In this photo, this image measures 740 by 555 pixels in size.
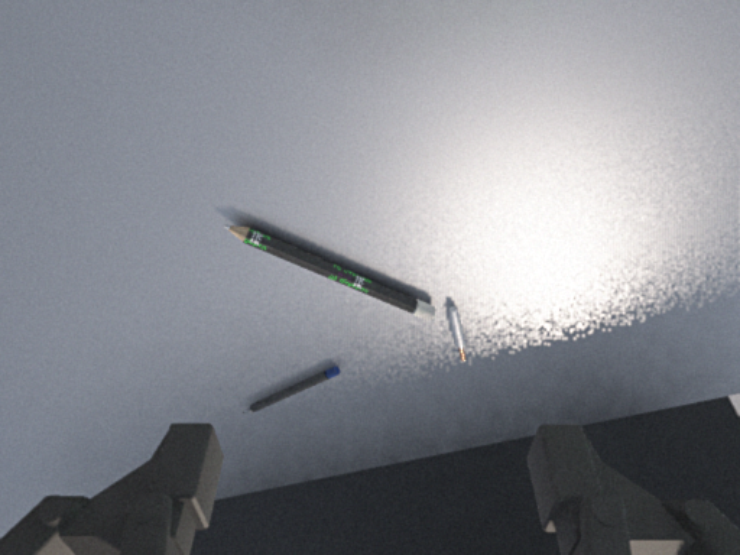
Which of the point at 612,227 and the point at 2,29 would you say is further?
the point at 612,227

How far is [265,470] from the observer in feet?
1.75

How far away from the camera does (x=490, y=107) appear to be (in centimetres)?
27.5

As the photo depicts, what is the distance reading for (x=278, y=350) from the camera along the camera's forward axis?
409 mm

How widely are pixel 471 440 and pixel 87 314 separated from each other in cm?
32.9

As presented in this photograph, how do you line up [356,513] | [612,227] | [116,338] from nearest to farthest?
[612,227] < [116,338] < [356,513]

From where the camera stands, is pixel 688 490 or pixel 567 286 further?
pixel 688 490

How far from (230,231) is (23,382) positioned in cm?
25.6

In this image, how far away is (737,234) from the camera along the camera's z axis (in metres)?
0.32

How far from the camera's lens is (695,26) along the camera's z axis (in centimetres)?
24.6

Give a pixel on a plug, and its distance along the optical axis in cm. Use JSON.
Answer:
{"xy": [457, 331], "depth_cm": 37.7}

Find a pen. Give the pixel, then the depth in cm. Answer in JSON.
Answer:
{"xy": [294, 389], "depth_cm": 43.1}

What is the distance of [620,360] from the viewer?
1.321ft

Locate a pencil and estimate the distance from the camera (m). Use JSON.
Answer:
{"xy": [333, 272], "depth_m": 0.341}

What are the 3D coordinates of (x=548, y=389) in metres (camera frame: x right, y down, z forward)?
(0.141, 0.088, 0.429)

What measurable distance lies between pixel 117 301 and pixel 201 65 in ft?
0.62

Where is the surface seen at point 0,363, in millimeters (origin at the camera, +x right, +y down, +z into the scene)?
(-293, 68, 432)

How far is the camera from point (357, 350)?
40.6 centimetres

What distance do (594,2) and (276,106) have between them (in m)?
0.16

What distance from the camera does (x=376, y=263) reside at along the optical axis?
348mm
